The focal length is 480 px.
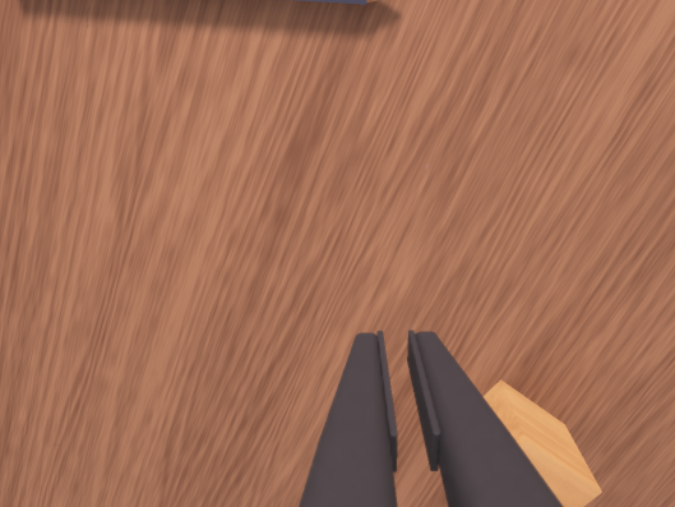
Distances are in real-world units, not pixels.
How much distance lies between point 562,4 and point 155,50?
0.472 ft

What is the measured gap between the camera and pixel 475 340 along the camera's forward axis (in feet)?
0.677

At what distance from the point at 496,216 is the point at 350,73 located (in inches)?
3.09

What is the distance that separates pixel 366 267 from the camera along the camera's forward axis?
0.199 m

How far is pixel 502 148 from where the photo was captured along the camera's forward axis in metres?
0.179

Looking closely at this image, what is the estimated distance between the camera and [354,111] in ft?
0.587

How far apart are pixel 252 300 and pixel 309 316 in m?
0.026

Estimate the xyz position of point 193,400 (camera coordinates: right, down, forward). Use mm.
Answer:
(-69, 70, 228)

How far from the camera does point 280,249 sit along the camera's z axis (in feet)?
0.654

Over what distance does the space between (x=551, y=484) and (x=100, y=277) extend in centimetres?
20.5

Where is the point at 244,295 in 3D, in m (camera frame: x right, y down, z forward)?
(-0.040, 0.018, 0.208)

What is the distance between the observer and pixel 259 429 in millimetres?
231

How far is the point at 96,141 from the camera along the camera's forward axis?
0.190 m

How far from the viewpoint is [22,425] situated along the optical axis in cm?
24.1

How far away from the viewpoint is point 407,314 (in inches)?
8.06

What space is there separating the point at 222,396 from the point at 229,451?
33 mm

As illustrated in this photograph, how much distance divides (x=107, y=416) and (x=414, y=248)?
171mm

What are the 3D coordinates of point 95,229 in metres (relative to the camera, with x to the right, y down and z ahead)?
(-0.102, -0.010, 0.203)
